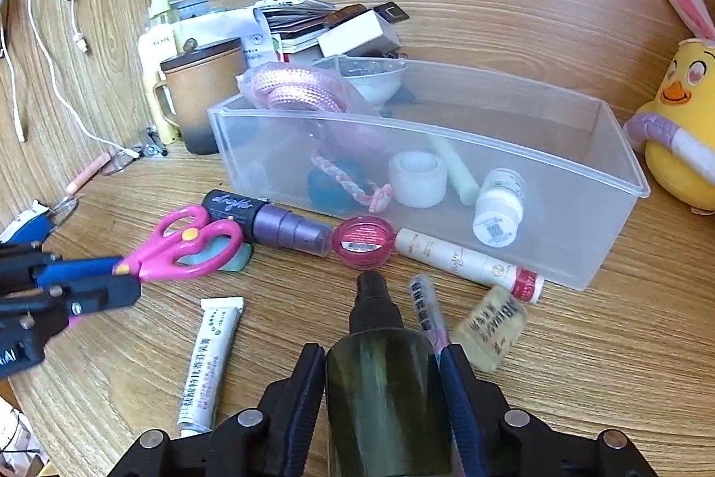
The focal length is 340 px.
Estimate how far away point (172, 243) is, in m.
0.16
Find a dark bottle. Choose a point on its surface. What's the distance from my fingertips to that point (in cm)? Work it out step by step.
Where the fingertips would meet: pixel (383, 364), depth ≈ 12.9 cm
Dark bottle: pixel (385, 395), depth ≈ 9.3 cm
Ahead = object depth - fingertip depth = 9.3 - 12.9 = -3.6 cm
Right of the fingertips ≈ 0.0 cm
Down from the fingertips ≈ -0.1 cm
Distance = √(ahead² + right² + down²) = √((-3.6)² + 0.0² + (-0.1)²) = 3.6 cm
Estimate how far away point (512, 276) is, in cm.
16.1
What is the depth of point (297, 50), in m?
0.30
